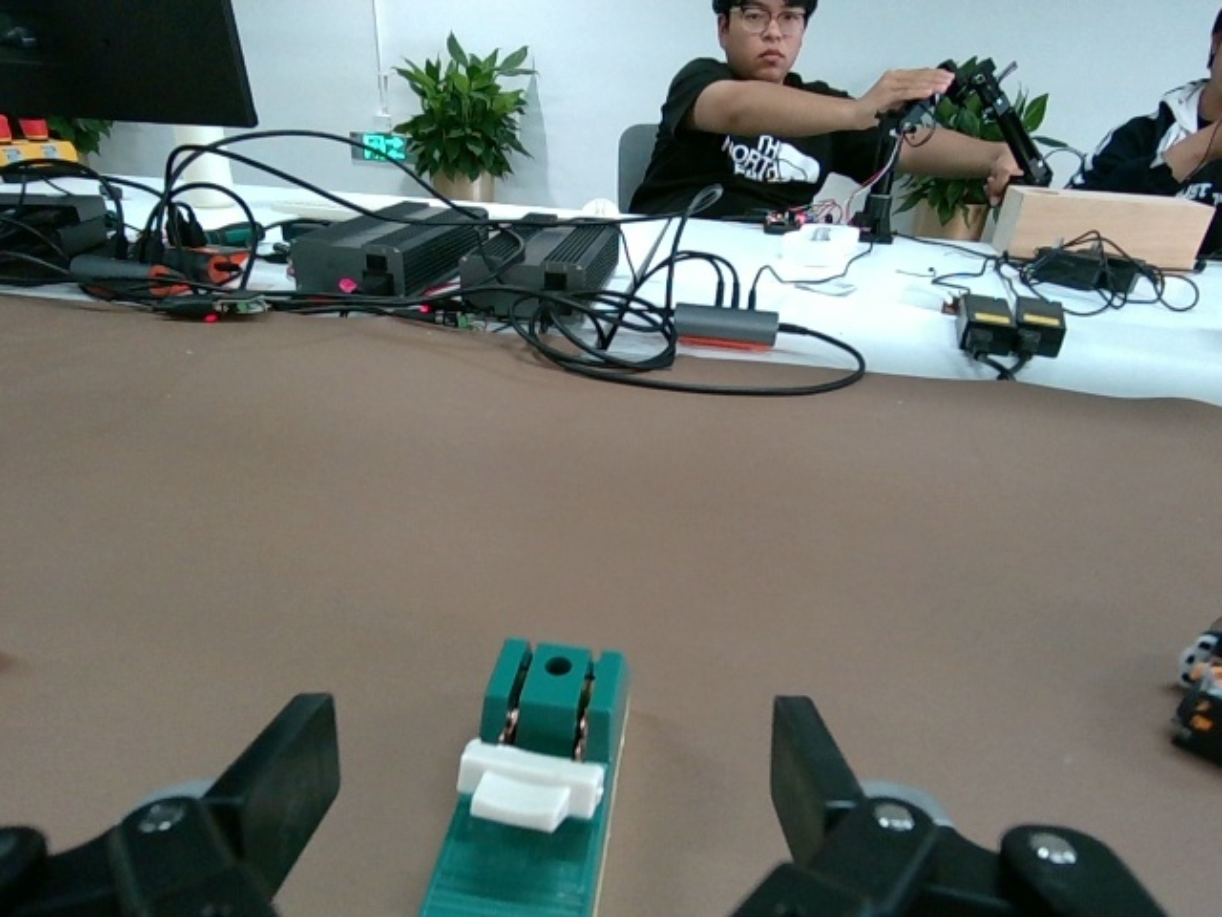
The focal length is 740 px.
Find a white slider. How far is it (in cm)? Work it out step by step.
Pixel: (520, 788)
Opposite edges: (459, 775), (598, 803)
Size in the image = sqrt((598 - 459)^2 + (803 - 775)^2) = 142 px
Physical size: about 3.8 cm
Distance = focal length * physical size / size in the image = 740 * 3.8 / 142 = 19.8 cm
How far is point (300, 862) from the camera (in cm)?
22.8
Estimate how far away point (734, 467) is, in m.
0.466
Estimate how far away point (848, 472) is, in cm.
46.8
